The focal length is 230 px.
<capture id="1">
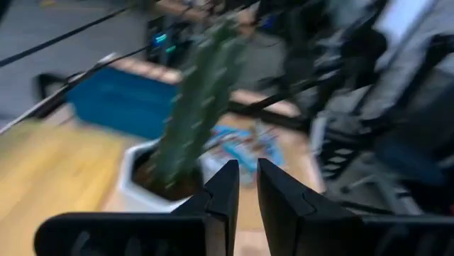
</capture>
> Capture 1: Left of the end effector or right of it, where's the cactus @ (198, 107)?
left
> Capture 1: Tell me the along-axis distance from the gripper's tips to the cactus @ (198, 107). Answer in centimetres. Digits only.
15.1
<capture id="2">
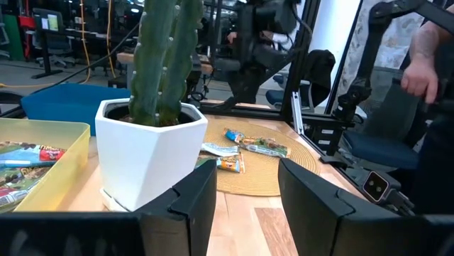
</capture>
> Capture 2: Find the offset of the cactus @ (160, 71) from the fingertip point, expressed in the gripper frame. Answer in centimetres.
9.1 left, 2.8 up, 17.7 forward
